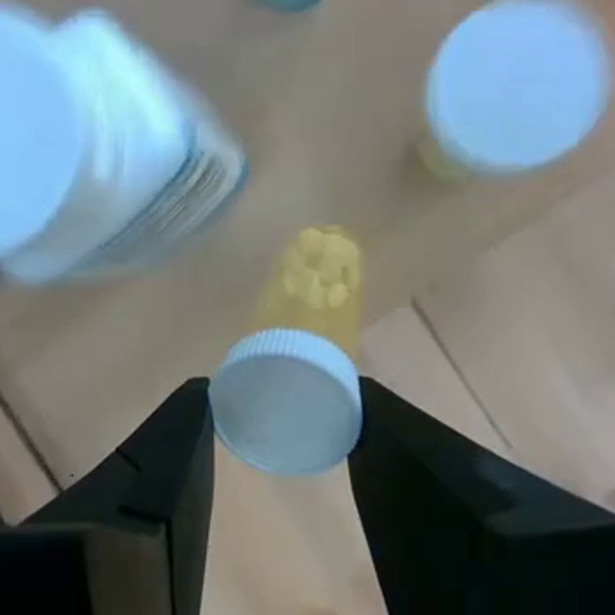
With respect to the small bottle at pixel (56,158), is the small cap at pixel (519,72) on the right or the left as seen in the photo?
right

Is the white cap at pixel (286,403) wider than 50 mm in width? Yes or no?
no

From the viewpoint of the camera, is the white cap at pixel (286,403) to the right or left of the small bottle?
right

